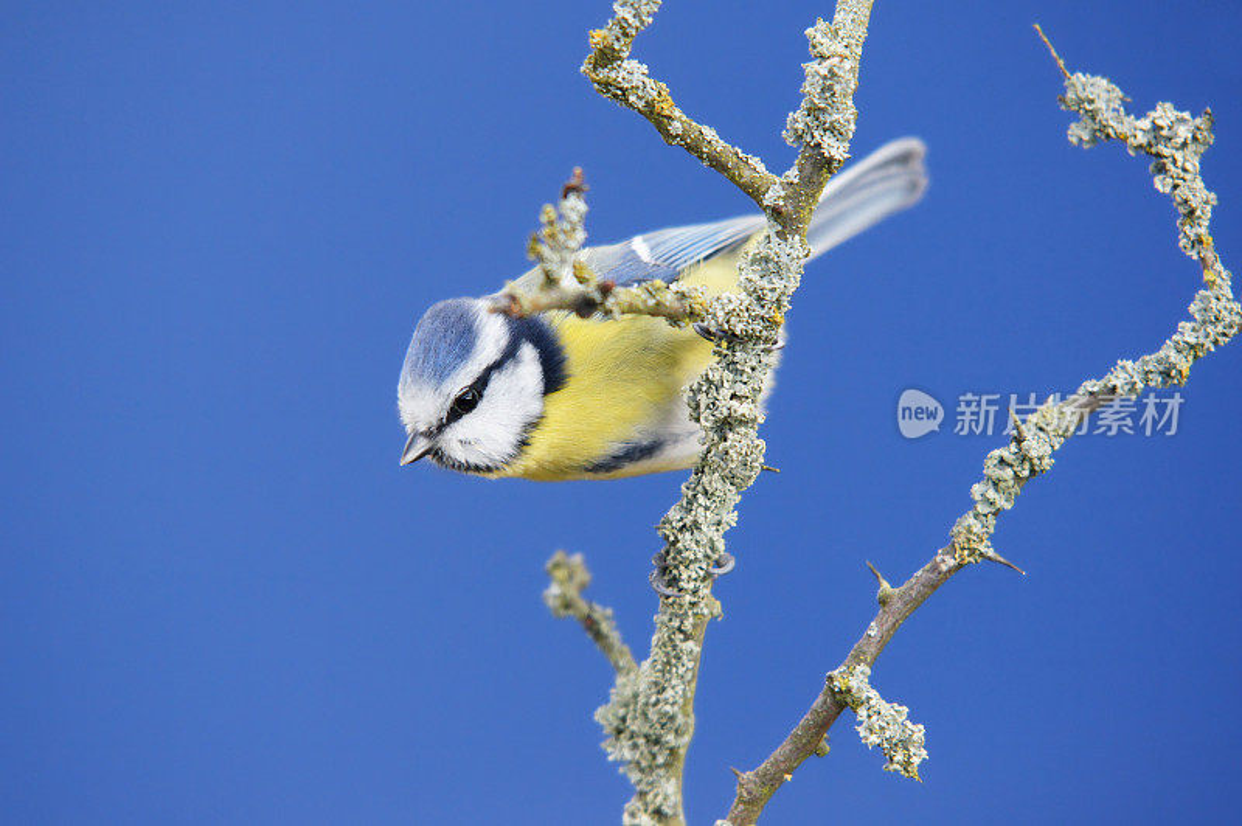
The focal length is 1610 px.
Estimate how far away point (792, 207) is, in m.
0.257
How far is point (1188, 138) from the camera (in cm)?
25.7
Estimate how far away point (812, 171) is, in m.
0.256
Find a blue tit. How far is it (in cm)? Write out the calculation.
Location: (603, 362)
Endpoints: (402, 460), (924, 171)
Size in the image = √((924 - 402)² + (460 - 171)²) = 597 px
Physical size ≈ 11.3 cm
Depth = focal length · physical size / size in the image = 1610 · 11.3 / 597 = 30.5 cm
